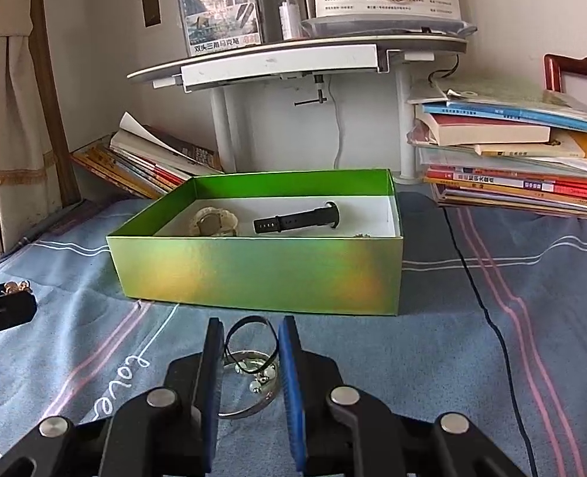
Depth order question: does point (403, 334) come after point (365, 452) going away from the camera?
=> Yes.
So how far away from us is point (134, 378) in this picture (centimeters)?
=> About 24.6 centimetres.
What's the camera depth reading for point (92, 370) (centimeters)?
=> About 25.2 centimetres.
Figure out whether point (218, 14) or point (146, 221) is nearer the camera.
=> Point (146, 221).
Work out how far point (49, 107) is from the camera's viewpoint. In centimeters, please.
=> About 53.9 centimetres.
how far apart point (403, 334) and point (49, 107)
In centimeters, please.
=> About 69.2 centimetres.
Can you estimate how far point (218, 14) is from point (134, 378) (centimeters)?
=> About 53.0 centimetres.
